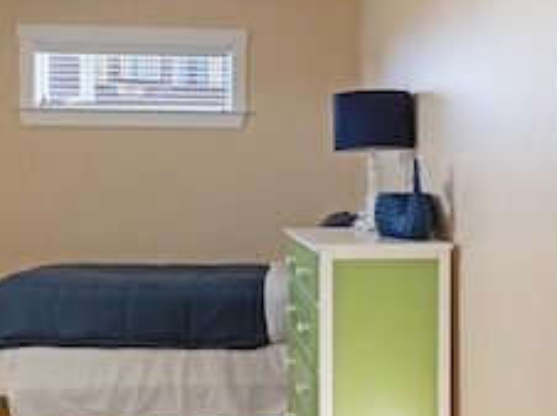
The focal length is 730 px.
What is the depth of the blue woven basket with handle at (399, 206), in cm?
251.2
